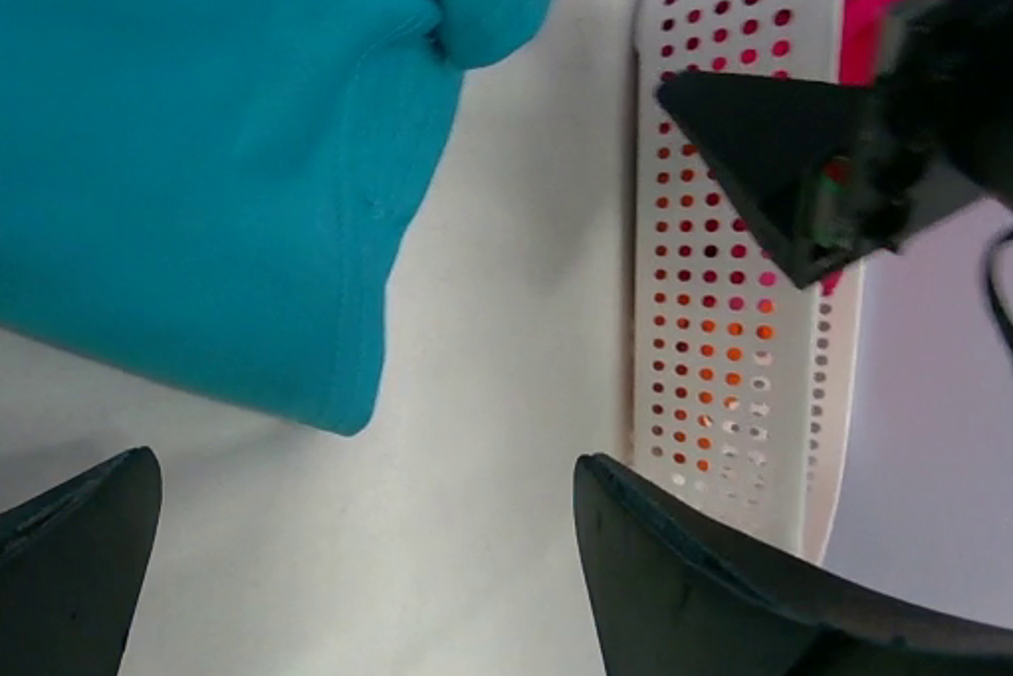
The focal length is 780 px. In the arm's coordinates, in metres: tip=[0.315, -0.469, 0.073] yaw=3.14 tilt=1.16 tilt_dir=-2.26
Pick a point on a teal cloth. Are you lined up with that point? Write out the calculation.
Teal cloth: pixel (135, 127)
Spot straight below the gripper: (186, 435)
Error right in the image ~ -0.018 m
Error up in the image ~ 0.066 m
Image right, in the arm's axes = (cos(yaw), sin(yaw)) = (cos(3.14), sin(3.14)) = (-1.000, 0.002)
Image up, in the arm's axes = (-sin(yaw), cos(yaw)) = (-0.002, -1.000)
Move = error right * image right + error up * image up = -0.018 * (-1.000, 0.002) + 0.066 * (-0.002, -1.000) = (0.018, -0.066) m
Target = tip + move = (0.315, -0.469) + (0.018, -0.066) = (0.333, -0.535) m
Distance to move = sqrt(0.018**2 + (-0.066)**2) = 0.068 m
Lined up (within 0.02 m)? 0.068 >= 0.02, so no
